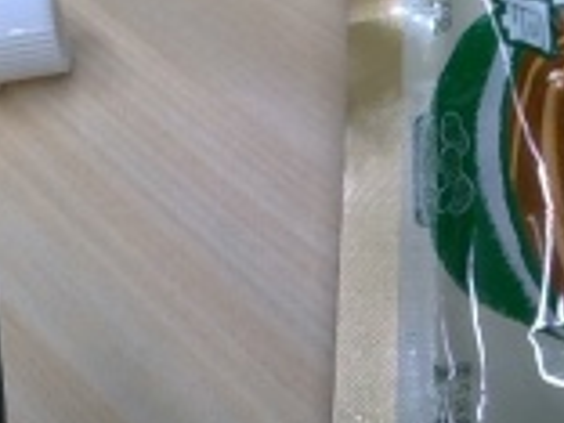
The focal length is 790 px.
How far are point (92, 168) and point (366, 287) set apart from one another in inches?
2.27

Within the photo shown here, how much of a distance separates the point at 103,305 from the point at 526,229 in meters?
0.072

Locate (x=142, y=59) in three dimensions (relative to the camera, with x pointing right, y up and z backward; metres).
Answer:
(-0.029, 0.031, -0.163)

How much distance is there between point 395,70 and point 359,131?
0.044 feet

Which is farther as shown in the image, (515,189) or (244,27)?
(244,27)

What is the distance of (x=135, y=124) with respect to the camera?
15.4cm

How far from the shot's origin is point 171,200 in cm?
14.6

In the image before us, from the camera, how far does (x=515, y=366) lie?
0.120m

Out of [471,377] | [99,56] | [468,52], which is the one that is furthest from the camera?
[99,56]

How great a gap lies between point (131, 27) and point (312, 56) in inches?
1.54

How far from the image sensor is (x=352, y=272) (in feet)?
0.434

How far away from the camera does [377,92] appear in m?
0.145

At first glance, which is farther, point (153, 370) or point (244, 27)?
point (244, 27)

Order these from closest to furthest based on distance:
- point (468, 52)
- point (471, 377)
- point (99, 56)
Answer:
point (471, 377), point (468, 52), point (99, 56)

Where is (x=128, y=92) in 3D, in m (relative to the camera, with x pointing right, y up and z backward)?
(-0.031, 0.024, -0.159)

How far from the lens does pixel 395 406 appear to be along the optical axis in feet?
0.396

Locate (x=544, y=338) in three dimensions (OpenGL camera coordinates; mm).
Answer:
(41, -20, -122)

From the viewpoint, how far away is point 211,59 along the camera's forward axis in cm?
16.2

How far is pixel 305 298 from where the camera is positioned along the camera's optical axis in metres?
0.134

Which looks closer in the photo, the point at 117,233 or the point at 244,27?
the point at 117,233

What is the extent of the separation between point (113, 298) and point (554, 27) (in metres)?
0.091

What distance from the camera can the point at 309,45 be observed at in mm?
163
